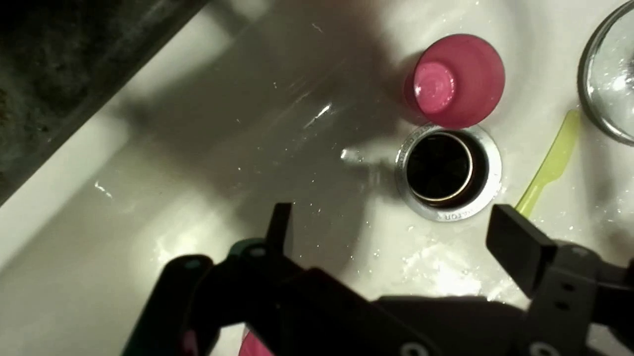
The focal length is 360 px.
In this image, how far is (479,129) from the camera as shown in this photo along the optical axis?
0.383 m

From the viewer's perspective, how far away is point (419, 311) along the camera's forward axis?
9.2cm

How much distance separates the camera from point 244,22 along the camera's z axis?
1.237 feet

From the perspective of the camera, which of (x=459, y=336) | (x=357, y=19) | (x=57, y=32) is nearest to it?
(x=459, y=336)

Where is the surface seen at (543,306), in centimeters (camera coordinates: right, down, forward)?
(5.2, 3.0, 8.5)

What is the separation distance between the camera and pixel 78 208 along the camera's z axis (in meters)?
0.407

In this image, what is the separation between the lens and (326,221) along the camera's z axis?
40.0 centimetres

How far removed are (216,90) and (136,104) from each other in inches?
3.49

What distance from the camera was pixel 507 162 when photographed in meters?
0.384

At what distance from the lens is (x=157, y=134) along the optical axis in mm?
396

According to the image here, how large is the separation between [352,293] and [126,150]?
1.261 feet

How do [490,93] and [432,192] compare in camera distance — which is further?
[432,192]

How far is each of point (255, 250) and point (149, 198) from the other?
0.335m

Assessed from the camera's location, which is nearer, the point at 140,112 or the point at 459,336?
the point at 459,336

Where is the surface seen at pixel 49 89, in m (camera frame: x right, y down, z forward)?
(-0.132, -0.044, 0.177)

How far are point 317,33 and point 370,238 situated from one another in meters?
0.225

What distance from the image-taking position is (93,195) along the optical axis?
15.95 inches

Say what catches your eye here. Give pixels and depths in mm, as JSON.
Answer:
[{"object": "drain", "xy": [449, 172], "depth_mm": 392}, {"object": "yellow-green knife", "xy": [554, 158], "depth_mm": 379}]
